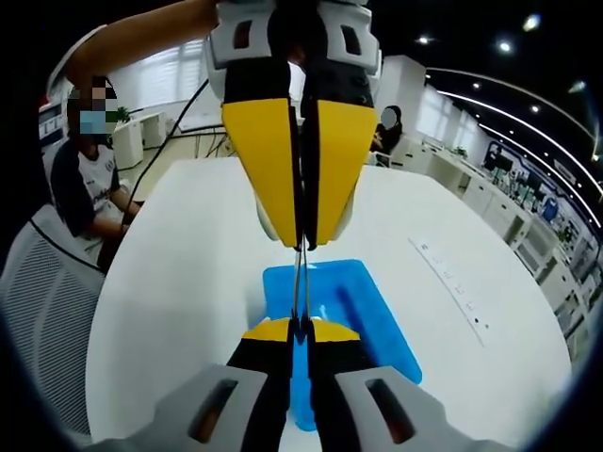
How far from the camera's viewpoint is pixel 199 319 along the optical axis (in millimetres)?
192

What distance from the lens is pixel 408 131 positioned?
362.1 cm

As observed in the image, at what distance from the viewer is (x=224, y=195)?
1.349 ft

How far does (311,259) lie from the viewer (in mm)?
302

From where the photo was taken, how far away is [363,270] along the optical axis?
227 millimetres

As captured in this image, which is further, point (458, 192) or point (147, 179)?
point (458, 192)

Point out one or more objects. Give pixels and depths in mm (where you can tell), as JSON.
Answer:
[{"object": "container", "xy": [377, 321], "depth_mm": 193}, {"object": "thin metal tweezers", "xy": [297, 283]}, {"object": "seated person", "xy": [86, 180]}]

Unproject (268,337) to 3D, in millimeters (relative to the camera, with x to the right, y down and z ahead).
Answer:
(-16, 50, 82)

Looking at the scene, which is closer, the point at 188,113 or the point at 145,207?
the point at 145,207

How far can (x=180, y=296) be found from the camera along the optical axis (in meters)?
0.209

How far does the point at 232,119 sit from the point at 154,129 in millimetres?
4268

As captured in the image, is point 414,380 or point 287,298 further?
point 287,298

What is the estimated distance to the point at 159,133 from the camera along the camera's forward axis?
2758 millimetres

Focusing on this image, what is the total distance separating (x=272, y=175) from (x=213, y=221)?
1.047 feet

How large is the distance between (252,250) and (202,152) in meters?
3.013

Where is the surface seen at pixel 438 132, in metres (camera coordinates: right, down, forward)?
(3.521, -2.557, 3.822)

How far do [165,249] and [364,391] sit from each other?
322 mm

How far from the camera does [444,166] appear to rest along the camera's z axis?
2.318m
